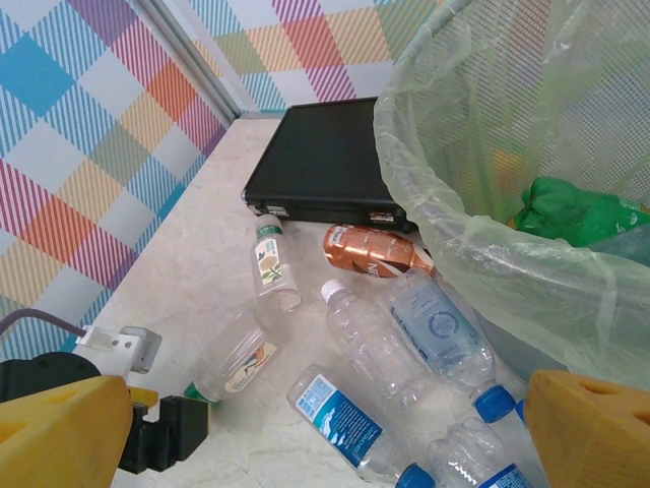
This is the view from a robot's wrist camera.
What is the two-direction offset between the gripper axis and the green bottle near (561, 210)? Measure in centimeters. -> right by 22.0 cm, down by 6.1 cm
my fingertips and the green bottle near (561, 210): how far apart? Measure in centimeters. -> ~35.8 cm
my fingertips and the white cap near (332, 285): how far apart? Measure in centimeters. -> ~38.0 cm
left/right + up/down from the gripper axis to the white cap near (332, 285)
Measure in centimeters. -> right by 1.1 cm, down by 17.8 cm
